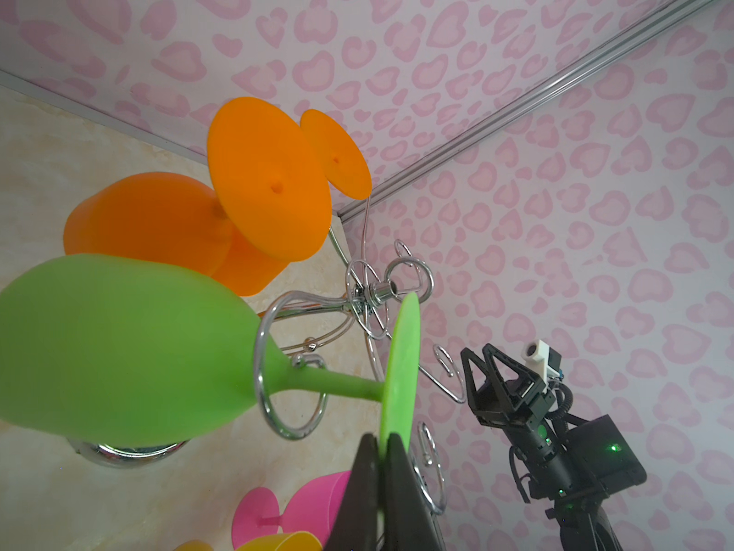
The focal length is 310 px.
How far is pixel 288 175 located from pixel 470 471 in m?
0.835

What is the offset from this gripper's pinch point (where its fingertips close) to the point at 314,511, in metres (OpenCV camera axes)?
(-0.058, 0.184, 0.236)

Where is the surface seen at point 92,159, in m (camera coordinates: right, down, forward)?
(-0.356, -0.142, 0.415)

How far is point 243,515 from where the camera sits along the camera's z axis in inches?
16.14

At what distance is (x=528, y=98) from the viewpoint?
0.711 meters

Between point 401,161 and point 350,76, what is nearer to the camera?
point 350,76

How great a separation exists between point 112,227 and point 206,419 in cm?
14.8

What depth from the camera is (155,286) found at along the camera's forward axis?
113mm

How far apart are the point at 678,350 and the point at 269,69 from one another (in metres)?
0.888

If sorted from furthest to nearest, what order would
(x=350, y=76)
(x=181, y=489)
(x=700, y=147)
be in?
(x=700, y=147) > (x=350, y=76) > (x=181, y=489)

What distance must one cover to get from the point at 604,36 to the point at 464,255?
0.512 metres

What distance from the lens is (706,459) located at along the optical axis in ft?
1.809

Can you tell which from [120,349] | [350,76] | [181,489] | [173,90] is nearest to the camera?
[120,349]

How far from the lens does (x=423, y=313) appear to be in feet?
2.777

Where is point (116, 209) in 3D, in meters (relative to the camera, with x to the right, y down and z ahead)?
(-0.151, -0.038, 0.193)

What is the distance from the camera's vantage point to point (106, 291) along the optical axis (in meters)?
0.106

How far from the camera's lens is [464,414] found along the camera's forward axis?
2.527 feet

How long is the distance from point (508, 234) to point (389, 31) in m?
0.487

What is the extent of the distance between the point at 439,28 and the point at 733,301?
0.711m

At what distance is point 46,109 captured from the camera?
39.3 cm

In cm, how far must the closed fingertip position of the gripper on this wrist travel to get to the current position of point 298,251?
9.5

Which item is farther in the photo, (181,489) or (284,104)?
(284,104)

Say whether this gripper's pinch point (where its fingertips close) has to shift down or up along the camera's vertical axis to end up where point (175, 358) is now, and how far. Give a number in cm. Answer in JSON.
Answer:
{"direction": "up", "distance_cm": 2.6}

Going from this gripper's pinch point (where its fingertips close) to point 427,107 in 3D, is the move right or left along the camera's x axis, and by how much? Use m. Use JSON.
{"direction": "right", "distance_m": 0.131}

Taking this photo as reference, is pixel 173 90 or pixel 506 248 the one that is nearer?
pixel 173 90

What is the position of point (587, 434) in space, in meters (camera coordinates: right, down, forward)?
(0.285, 0.192, 0.385)

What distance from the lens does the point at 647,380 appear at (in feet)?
1.977
